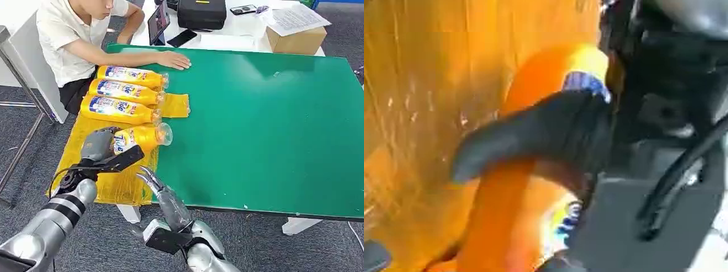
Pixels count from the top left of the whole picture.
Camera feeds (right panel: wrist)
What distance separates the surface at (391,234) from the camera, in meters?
0.413

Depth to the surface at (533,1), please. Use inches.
16.5

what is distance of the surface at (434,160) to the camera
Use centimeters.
41.2

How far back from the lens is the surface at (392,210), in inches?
15.7

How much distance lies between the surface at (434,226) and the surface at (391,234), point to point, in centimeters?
5.7

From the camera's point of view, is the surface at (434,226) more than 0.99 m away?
no

